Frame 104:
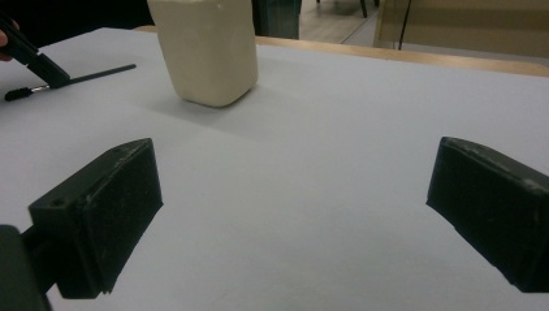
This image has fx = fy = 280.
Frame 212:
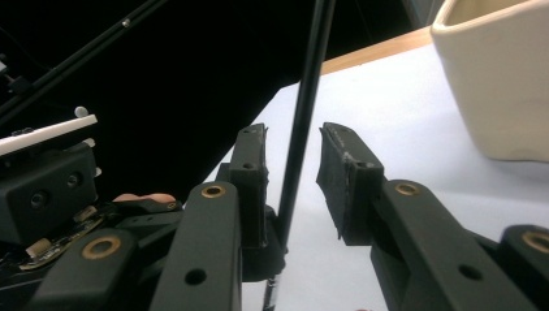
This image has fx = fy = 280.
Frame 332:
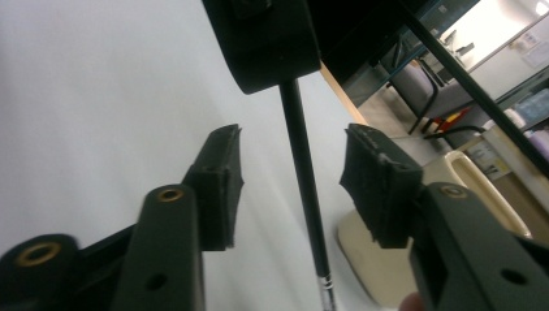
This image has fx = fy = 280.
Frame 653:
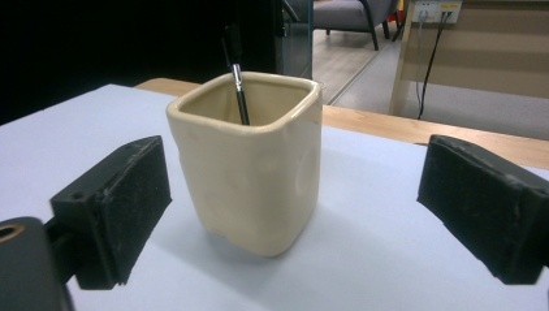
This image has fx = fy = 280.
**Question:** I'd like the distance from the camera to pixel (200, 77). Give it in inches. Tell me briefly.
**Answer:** Maybe 57.2 inches.

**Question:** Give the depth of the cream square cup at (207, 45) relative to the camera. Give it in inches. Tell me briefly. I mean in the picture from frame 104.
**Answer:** Roughly 10.3 inches.

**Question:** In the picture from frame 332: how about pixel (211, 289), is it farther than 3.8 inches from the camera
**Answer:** Yep

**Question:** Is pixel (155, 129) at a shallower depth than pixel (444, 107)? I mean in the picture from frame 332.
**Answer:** Yep

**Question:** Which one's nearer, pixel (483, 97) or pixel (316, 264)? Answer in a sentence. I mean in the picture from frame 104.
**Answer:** The nearer one is pixel (316, 264).

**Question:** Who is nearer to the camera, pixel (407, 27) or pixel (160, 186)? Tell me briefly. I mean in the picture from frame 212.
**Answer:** Should be pixel (160, 186).

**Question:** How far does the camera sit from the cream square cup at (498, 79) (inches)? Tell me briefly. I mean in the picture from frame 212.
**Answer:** Close to 6.0 inches.

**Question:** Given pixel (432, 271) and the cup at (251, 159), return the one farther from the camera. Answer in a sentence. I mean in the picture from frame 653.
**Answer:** Pixel (432, 271), it's more distant.

